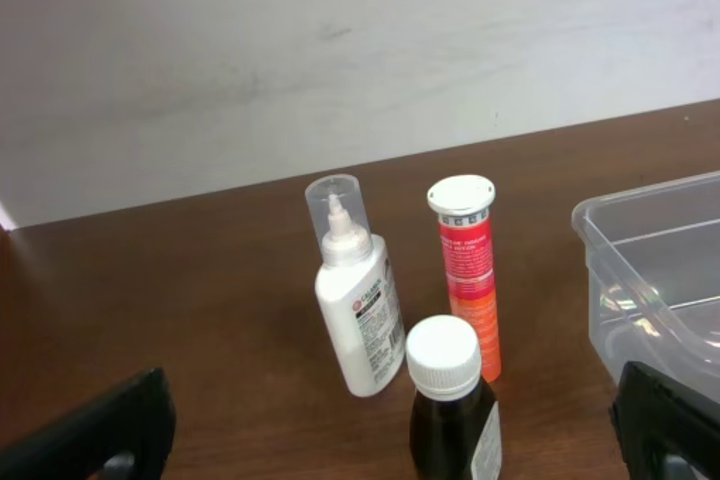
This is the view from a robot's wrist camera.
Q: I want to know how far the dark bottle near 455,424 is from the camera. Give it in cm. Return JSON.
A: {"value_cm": 18.3}
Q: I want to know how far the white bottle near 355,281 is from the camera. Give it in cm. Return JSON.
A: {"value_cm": 25.4}
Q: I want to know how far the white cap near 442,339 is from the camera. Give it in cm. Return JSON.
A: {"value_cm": 18.4}
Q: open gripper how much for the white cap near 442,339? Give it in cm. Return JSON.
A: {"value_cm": 2.9}
